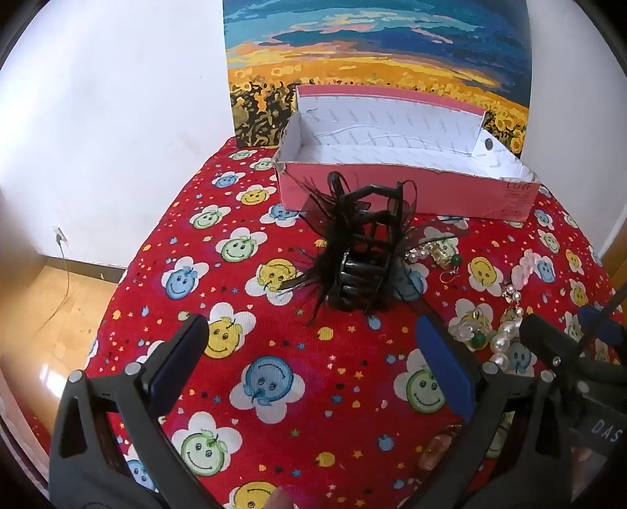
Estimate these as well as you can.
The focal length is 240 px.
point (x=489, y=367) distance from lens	0.059 meters
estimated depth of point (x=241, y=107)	0.299 meters
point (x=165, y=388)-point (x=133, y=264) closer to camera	point (x=165, y=388)
